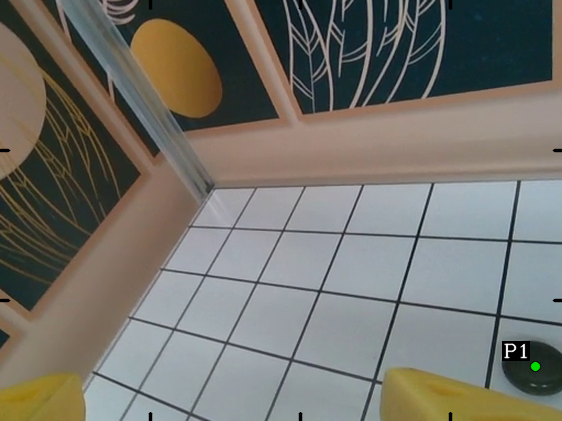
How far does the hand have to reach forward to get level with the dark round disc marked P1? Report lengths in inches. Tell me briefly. 8.6 inches ahead.
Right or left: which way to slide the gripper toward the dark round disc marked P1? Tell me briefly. Right!
